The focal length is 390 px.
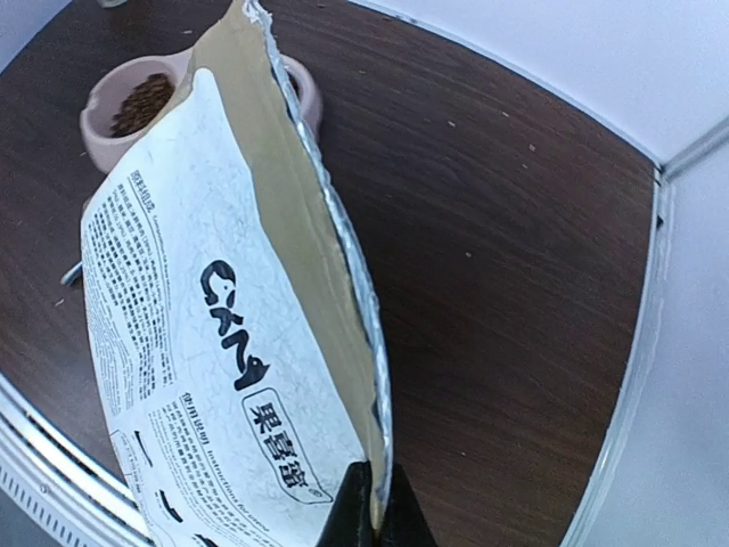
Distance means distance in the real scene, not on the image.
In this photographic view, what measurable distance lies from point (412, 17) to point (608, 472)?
0.711 metres

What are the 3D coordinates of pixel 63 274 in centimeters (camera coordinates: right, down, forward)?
(-35.1, 0.4, 34.6)

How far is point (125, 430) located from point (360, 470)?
14.4cm

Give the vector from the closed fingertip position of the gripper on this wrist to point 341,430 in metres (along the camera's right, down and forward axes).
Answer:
(-0.010, -0.010, 0.009)

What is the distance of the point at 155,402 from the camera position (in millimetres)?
138

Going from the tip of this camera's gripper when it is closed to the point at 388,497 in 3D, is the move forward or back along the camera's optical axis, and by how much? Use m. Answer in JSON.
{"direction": "back", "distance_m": 0.020}

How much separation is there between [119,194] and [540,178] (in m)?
0.454

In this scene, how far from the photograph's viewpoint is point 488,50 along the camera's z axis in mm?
521

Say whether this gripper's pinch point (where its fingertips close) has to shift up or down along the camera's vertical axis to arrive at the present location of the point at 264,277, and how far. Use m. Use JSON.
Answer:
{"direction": "up", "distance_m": 0.053}

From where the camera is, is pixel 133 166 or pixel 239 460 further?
pixel 133 166

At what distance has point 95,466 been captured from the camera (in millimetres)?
296

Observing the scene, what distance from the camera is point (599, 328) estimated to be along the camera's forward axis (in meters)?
0.402

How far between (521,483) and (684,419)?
0.211 m

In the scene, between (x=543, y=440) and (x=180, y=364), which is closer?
(x=180, y=364)

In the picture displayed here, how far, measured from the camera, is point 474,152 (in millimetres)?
446

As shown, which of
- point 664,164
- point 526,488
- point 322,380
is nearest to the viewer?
point 322,380

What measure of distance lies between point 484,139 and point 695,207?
0.360 metres

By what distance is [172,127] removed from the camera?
13.4 cm

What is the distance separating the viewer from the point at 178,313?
0.129 metres

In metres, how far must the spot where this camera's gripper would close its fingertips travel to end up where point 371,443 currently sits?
0.010

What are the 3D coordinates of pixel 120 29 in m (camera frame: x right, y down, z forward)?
(-0.410, -0.396, 0.454)

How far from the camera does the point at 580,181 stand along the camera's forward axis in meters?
0.457

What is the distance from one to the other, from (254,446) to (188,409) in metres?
0.034

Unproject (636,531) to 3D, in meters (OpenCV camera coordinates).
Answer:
(0.297, 0.291, 0.291)

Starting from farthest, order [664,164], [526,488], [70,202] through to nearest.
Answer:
[664,164] → [70,202] → [526,488]

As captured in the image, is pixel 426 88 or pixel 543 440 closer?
pixel 543 440

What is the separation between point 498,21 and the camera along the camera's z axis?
465 millimetres
